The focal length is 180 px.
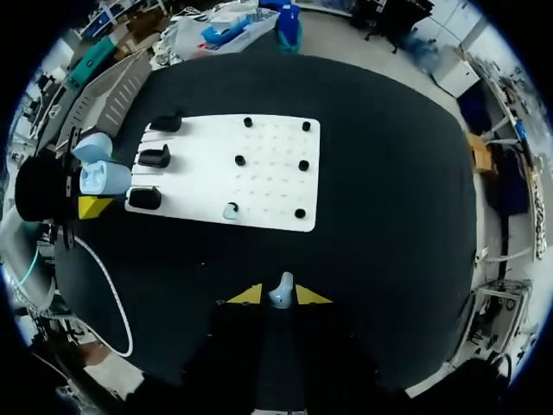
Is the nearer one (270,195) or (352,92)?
(270,195)

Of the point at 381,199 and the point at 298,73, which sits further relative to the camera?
the point at 298,73

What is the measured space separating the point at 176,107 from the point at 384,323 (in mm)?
503

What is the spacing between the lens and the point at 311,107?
0.243 metres

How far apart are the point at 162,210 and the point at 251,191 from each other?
134 mm

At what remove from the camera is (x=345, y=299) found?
216mm

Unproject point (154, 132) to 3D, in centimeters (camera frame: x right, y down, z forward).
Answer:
(-21.6, -14.5, 23.3)

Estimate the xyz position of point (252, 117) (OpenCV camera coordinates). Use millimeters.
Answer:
(-40, -144, 232)

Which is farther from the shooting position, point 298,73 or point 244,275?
point 298,73

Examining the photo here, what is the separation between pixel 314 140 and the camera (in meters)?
0.228

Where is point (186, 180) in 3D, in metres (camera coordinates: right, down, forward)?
(-0.129, -0.051, 0.224)

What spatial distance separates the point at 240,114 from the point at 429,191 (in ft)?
1.074

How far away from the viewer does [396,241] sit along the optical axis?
0.223 m

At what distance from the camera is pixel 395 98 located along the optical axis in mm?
250

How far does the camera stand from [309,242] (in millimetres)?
223

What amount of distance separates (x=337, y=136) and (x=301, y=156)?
7.0 cm

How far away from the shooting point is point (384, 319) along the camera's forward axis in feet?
0.695

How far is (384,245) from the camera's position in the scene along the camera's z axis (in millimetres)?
222

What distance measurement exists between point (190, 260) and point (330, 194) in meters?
0.206

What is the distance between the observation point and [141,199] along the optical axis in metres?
0.192

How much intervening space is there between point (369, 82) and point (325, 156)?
0.707 feet
